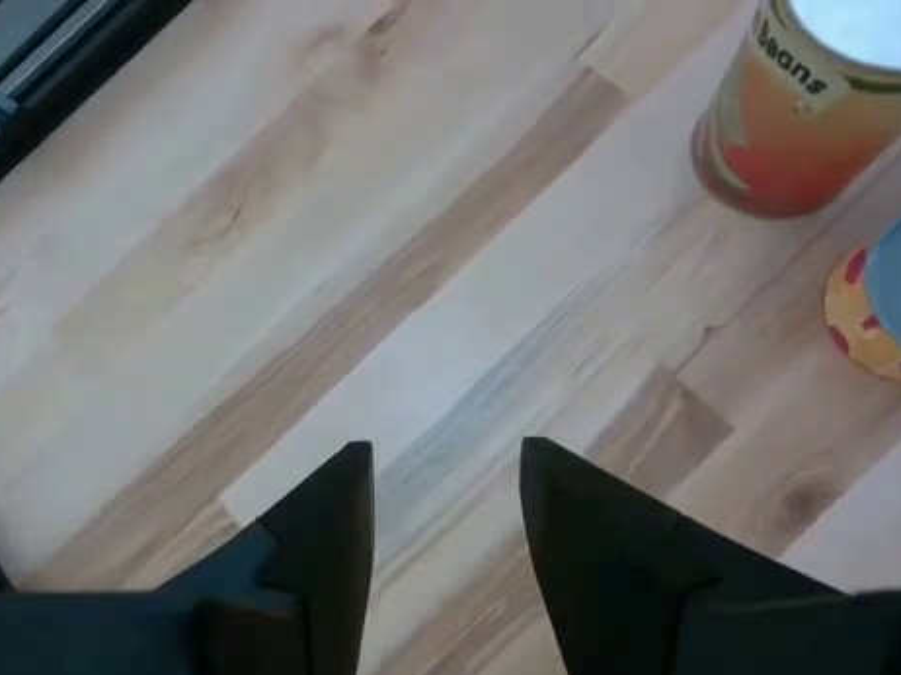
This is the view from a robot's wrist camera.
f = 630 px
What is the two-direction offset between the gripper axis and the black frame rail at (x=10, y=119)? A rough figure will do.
Left: 21cm; up: 6cm
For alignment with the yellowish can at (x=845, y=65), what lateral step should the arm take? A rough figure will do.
Right: 13cm
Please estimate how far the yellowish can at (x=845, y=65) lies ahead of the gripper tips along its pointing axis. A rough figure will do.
About 11cm
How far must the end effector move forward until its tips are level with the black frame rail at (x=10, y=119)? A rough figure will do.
About 26cm
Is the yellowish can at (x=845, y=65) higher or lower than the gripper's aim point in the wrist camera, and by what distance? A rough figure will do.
Up: 7cm
